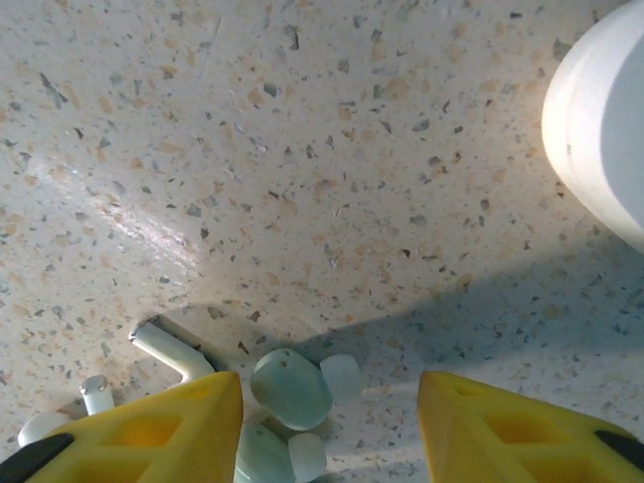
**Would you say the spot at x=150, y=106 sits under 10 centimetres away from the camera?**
yep

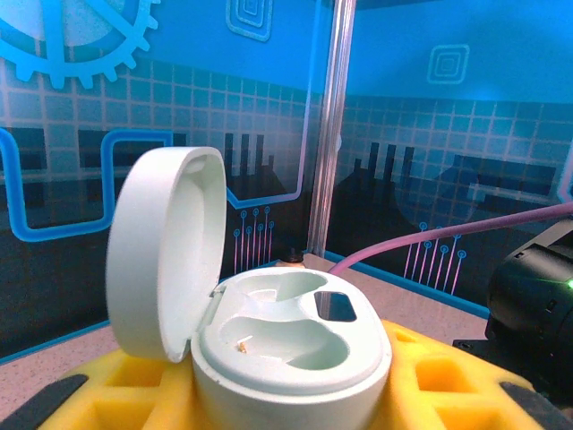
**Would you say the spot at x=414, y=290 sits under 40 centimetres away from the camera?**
nope

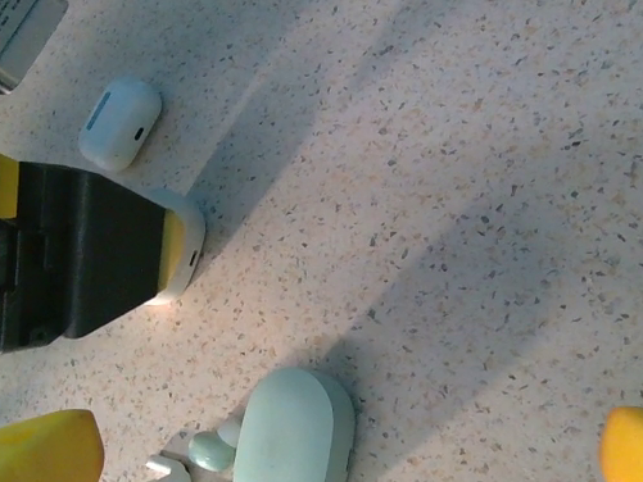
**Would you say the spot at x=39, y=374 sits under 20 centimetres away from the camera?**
nope

